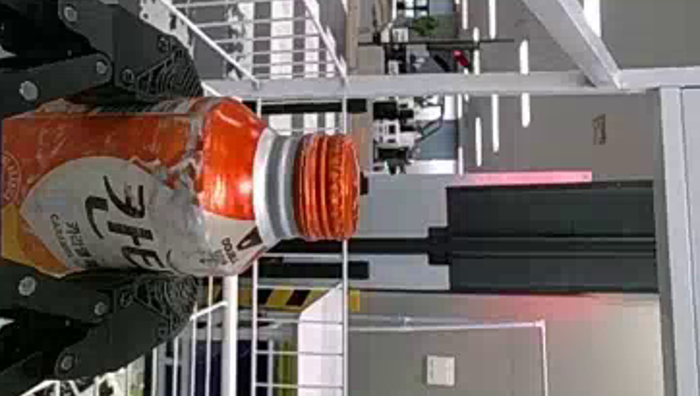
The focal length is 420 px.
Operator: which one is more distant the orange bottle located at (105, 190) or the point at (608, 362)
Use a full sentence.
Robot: Of the two, the orange bottle located at (105, 190) and the point at (608, 362), the farther is the point at (608, 362).
